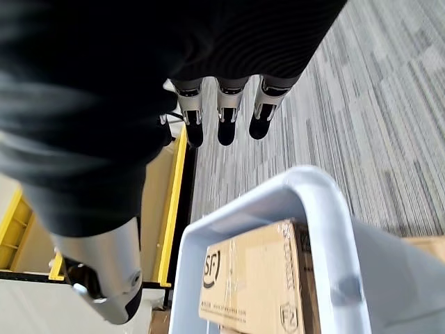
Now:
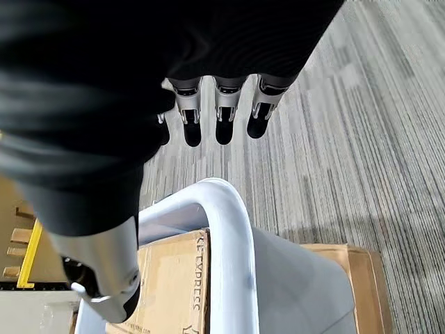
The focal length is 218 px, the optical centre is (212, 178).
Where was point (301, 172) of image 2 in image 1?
[381, 167]
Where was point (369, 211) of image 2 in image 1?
out of view
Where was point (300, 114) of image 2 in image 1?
[374, 106]
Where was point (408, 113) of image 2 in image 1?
out of view
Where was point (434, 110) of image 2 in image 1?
out of view
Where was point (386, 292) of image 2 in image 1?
out of view
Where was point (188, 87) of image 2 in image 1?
on the gripper
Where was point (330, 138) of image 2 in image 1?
[415, 128]
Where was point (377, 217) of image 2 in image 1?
out of view
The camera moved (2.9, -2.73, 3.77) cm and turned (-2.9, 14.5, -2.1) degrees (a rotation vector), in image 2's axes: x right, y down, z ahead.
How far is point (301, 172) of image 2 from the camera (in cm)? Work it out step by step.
Same point in image 1: (381, 167)
Lens distortion: small
With the camera's turn undone = (381, 167) rotated by (2.9, -14.5, 2.1) degrees = (307, 163)
Parallax in y = 163 - 172 = -9 px, too small to triangulate
Estimated depth ~ 56.9 cm
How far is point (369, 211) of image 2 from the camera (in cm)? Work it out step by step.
Same point in image 1: out of view, so can't triangulate
Estimated depth ~ 43.8 cm
